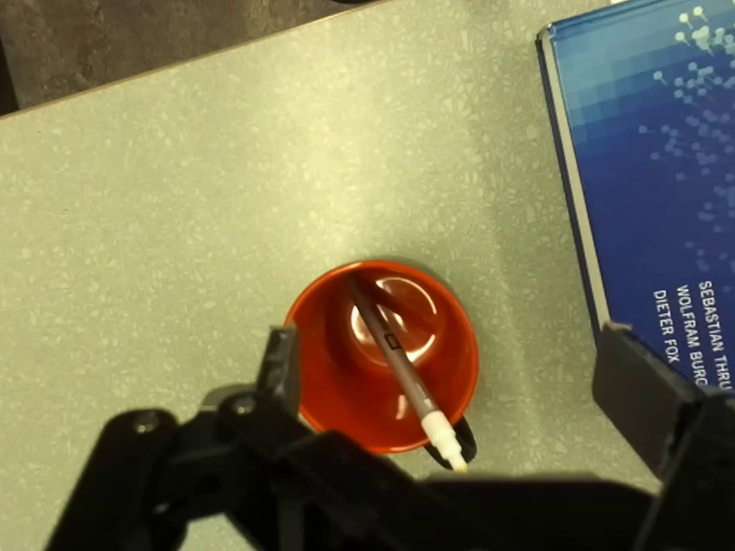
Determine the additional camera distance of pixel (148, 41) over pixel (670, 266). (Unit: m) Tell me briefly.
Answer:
Around 0.807 m deeper.
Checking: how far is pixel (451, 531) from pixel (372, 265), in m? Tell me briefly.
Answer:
Around 0.173 m.
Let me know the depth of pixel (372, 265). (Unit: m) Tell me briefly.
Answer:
The depth is 0.243 m.
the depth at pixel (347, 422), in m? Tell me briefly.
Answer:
Depth: 0.259 m.
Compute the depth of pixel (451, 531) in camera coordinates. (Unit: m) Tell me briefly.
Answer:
Approximately 0.075 m.
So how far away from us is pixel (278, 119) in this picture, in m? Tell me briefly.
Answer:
Maybe 0.326 m.
